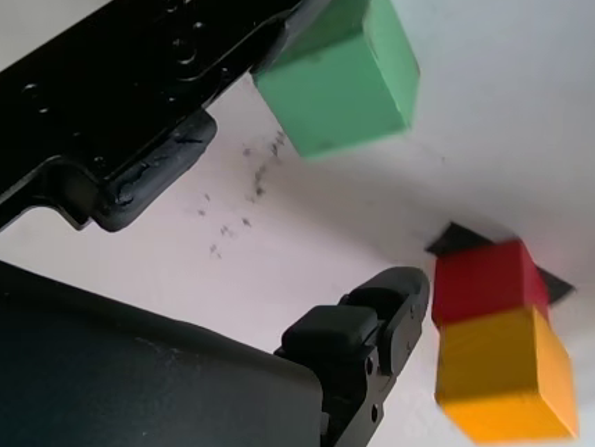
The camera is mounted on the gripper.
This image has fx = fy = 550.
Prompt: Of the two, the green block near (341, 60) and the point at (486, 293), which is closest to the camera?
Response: the green block near (341, 60)

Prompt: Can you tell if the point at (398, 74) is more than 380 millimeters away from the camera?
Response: no

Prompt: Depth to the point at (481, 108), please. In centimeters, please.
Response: ~25.9 centimeters

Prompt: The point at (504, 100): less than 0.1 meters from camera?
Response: no

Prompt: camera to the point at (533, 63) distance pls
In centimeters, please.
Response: ~23.9 centimeters

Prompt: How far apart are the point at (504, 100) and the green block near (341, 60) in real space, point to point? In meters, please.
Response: ~0.092 meters

